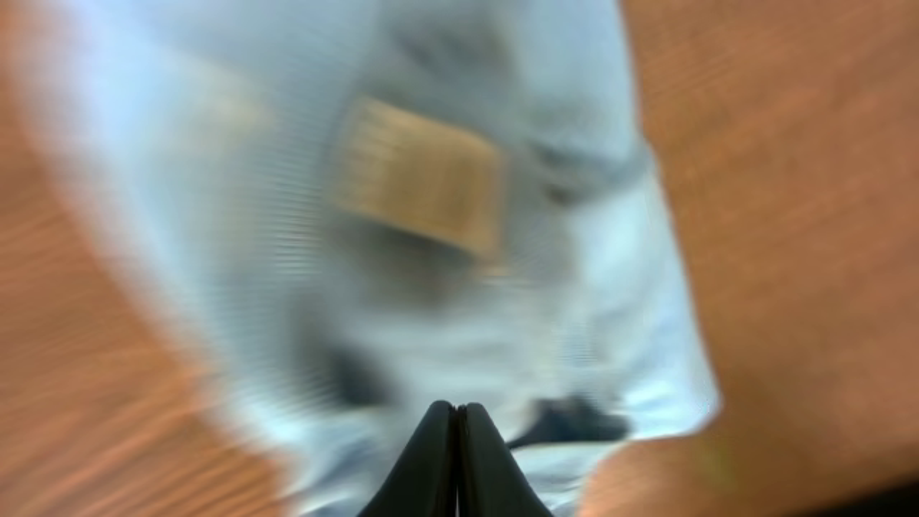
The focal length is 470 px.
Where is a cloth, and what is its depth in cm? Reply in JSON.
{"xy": [218, 86], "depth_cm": 15.1}
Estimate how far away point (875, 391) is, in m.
0.205
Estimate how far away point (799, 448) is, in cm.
21.4
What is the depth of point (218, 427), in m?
0.197
